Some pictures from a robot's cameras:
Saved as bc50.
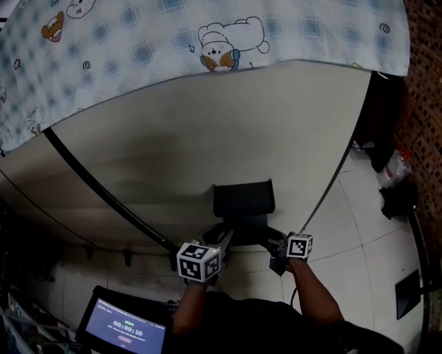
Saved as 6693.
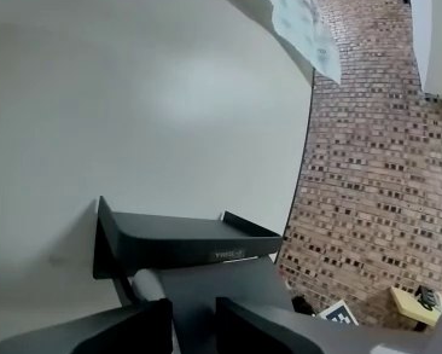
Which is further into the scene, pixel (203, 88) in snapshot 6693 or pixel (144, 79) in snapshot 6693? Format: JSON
{"answer": "pixel (203, 88) in snapshot 6693"}
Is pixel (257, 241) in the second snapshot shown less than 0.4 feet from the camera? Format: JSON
{"answer": false}
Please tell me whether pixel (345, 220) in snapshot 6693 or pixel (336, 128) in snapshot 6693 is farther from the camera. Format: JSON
{"answer": "pixel (336, 128) in snapshot 6693"}
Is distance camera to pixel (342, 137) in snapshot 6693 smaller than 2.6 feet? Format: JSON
{"answer": false}
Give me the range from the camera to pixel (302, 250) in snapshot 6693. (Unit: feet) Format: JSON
{"answer_ft": 6.2}
